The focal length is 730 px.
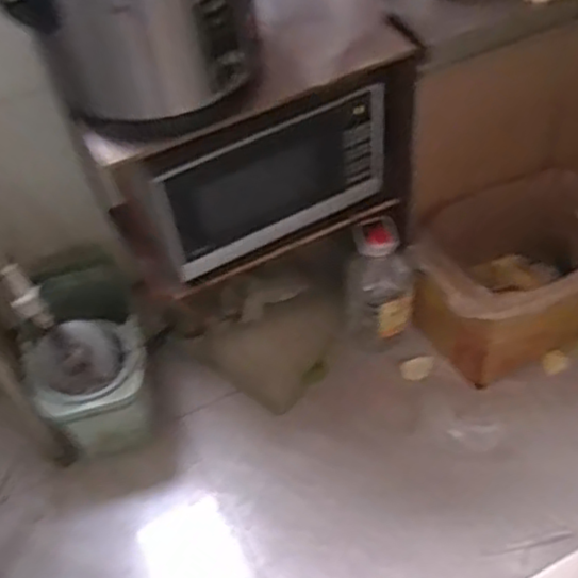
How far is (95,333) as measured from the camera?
1717mm

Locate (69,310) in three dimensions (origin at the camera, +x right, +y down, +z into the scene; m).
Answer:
(-0.529, 0.066, 1.863)

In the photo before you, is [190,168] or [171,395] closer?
[190,168]

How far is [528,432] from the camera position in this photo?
5.703 feet

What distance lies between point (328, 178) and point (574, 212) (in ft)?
2.291

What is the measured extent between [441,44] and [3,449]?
140.1 cm

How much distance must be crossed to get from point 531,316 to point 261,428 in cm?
72.0

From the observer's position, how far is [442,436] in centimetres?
174.7

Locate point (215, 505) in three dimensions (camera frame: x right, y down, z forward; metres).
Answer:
(-0.176, 0.521, 1.712)

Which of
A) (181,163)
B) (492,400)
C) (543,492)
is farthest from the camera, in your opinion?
(492,400)

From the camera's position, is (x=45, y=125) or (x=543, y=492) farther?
(x=45, y=125)

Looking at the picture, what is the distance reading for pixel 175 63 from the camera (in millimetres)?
1277

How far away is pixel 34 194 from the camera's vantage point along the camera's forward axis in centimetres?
191.1

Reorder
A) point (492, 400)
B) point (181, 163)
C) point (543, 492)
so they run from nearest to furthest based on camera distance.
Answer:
point (181, 163), point (543, 492), point (492, 400)

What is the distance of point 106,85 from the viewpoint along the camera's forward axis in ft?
4.379

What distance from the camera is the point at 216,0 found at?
1219 mm

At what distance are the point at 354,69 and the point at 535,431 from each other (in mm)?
940

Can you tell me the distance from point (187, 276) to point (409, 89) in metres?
0.589

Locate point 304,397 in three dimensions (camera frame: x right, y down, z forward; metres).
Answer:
(0.044, 0.287, 1.883)

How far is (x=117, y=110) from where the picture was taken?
1359mm

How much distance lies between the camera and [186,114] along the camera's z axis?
1328 millimetres

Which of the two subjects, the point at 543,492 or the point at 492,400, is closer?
the point at 543,492

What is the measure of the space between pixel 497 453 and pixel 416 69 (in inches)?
34.23
